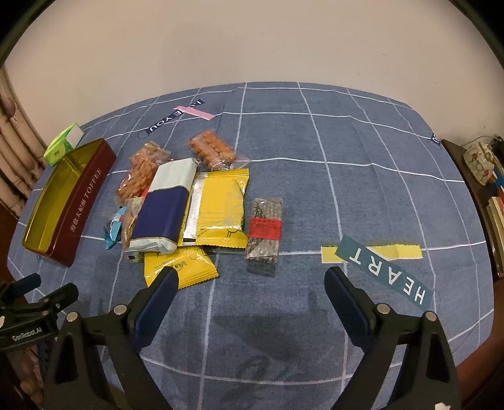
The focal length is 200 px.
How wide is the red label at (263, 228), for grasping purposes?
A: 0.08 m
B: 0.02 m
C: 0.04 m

B

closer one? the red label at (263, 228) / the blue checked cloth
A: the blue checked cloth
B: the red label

B

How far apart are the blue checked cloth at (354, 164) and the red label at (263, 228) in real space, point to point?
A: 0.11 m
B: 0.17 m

B

